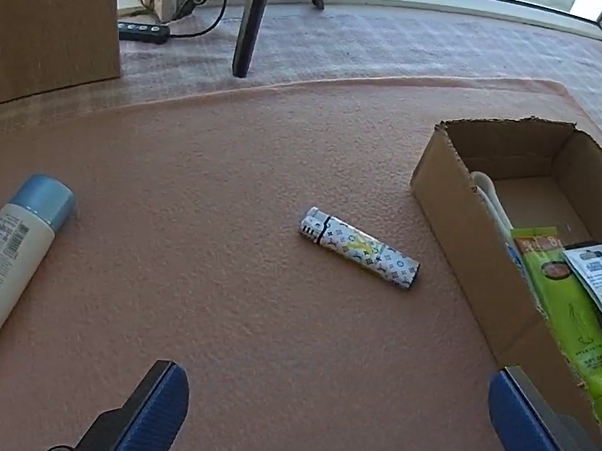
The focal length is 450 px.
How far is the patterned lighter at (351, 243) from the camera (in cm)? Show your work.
Real size: about 8.2 cm
Endpoints: (303, 218), (414, 276)
Apparent size = sqrt((414 - 303)^2 + (276 - 218)^2) = 125 px
Depth = focal length * real size / apparent size = 450 * 8.2 / 125 = 29.5 cm
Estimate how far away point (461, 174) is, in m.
0.28
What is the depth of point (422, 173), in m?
0.32
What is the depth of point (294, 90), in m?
0.39
